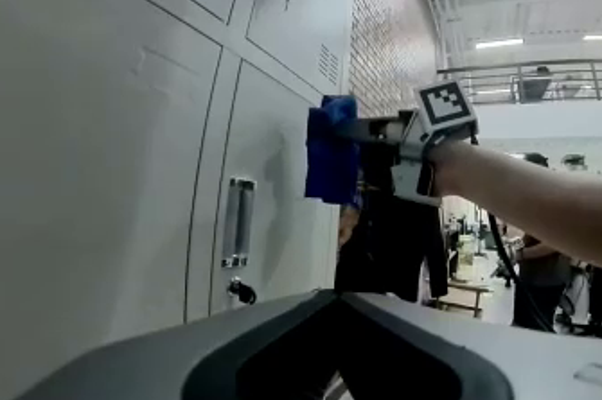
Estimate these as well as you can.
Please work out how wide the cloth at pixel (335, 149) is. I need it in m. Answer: Approximately 0.072 m.
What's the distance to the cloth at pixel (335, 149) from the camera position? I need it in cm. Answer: Approximately 38.3 cm.
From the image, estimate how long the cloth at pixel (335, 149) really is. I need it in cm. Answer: Approximately 15.5 cm.
